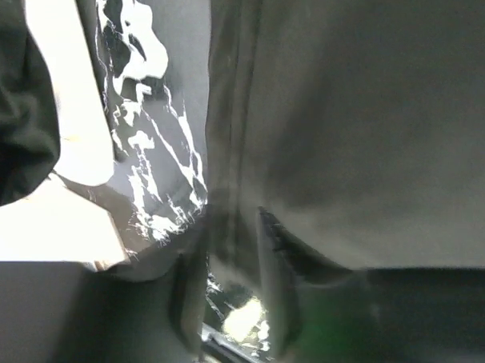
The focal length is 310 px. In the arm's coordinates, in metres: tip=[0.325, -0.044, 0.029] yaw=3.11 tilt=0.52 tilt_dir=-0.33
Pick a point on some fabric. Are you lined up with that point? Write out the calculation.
Fabric: at (18, 115)
Where the gripper would land: (254, 187)
Error right in the picture ≈ -0.107 m
Error up in the picture ≈ 0.035 m
Picture right, in the arm's axes = (cos(yaw), sin(yaw)) = (cos(3.11), sin(3.11)) = (-1.000, 0.032)
Picture up, in the arm's axes = (-sin(yaw), cos(yaw)) = (-0.032, -1.000)
Move = error right × picture right + error up × picture up = -0.107 × (-1.000, 0.032) + 0.035 × (-0.032, -1.000) = (0.106, -0.038) m
Goal = tip + move = (0.325, -0.044) + (0.106, -0.038) = (0.431, -0.082) m
Distance to move = √(0.106² + (-0.038)²) = 0.113 m
Lined up (within 0.02 m)? 0.113 ≥ 0.02, so no
